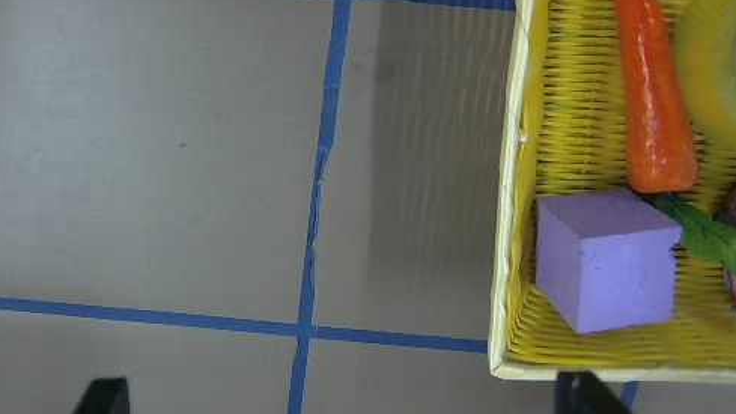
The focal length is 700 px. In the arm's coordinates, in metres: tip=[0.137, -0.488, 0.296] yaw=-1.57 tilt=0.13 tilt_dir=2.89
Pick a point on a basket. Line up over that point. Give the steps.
Basket: at (562, 148)
Spot straight below the gripper: (320, 125)
Gap right in the picture ≈ 0.152 m
Gap up in the picture ≈ -0.015 m
Picture right, in the arm's axes = (cos(yaw), sin(yaw)) = (cos(-1.57), sin(-1.57)) = (0.001, -1.000)
Picture up, in the arm's axes = (-sin(yaw), cos(yaw)) = (1.000, 0.001)
Move = gap right * picture right + gap up * picture up = 0.152 * (0.001, -1.000) + (-0.015) * (1.000, 0.001) = (-0.015, -0.152) m
New position = tip + move = (0.137, -0.488) + (-0.015, -0.152) = (0.122, -0.640) m
Distance to move = sqrt((-0.015)^2 + (-0.152)^2) = 0.153 m
Lined up already (within 0.02 m)? 0.153 >= 0.02, so no
